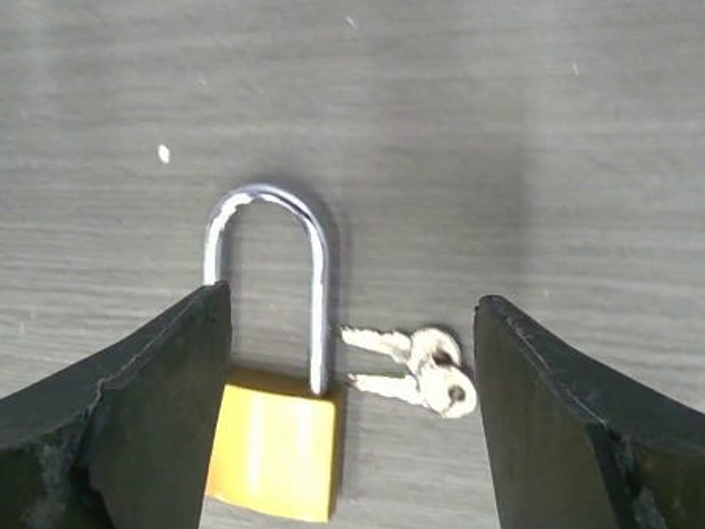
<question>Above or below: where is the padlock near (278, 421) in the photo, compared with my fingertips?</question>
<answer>below</answer>
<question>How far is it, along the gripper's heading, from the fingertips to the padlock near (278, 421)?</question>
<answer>1.4 cm</answer>
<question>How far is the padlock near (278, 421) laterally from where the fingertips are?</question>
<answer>2.4 cm left</answer>
